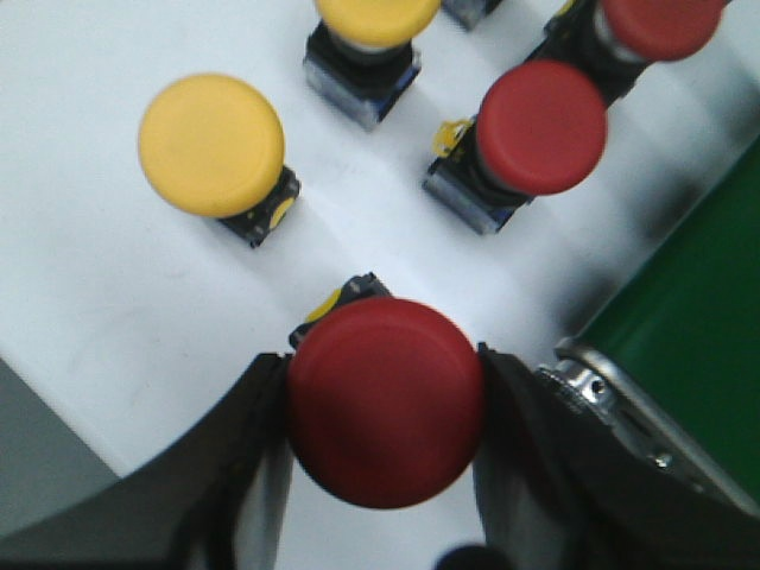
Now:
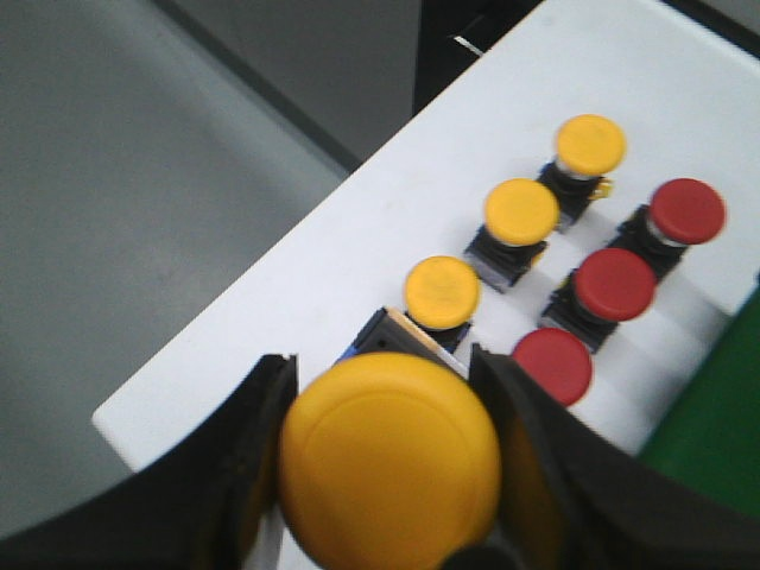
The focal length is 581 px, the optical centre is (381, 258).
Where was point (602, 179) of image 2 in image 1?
out of view
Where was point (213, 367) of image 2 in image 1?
[8, 107]
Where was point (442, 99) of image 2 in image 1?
out of view
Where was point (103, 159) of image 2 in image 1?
out of view
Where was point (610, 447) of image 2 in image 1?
on the gripper
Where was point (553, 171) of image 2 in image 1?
out of view
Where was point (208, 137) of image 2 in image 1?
out of view
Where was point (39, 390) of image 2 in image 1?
out of view
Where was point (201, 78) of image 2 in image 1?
out of view
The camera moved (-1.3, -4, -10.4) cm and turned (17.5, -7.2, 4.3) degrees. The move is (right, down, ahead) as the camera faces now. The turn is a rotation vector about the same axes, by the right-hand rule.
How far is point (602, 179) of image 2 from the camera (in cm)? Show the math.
In image 1: out of view, so can't triangulate
Depth ≈ 35.1 cm
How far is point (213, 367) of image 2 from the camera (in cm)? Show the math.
In image 1: (8, 107)
Lens distortion: small
Without the rotation = (8, 107) rotated by (-17.5, 7.2, -4.3) degrees = (108, 315)
Disparity in x = 108 − 213 = -105 px
Pixels from centre = 108 − 381 = -273 px
Depth = (focal length × move right − pixels from centre × move ahead) / disparity = (581 × (-1.3) − (-273) × (-10.4)) / (-105) = (-755.3 − 2839.2) / (-105) = -3594.5 / (-105) = 34.2 cm
